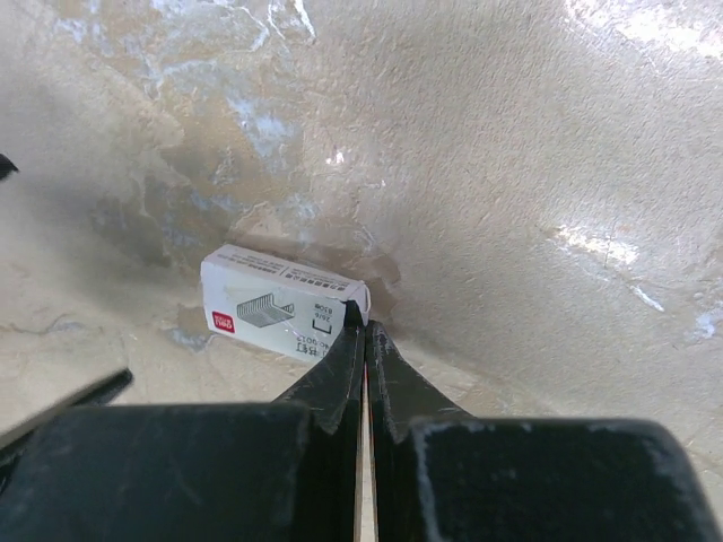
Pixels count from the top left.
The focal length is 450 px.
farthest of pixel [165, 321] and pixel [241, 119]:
pixel [165, 321]
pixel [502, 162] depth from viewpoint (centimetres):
13
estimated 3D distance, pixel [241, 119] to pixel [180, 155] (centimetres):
3
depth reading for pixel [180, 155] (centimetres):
15
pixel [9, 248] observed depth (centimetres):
20
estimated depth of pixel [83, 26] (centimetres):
14
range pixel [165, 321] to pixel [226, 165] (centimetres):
8
